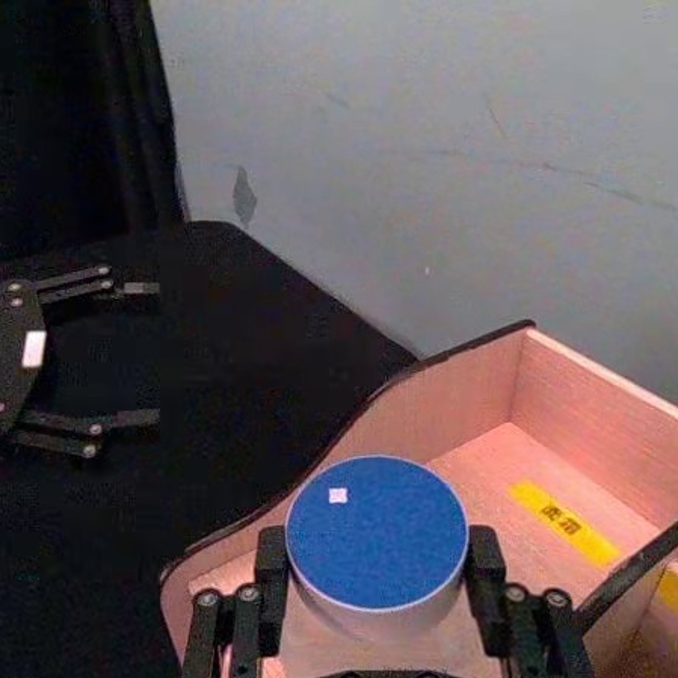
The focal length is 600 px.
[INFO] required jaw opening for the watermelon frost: 4.4 cm
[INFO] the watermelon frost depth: 14.8 cm
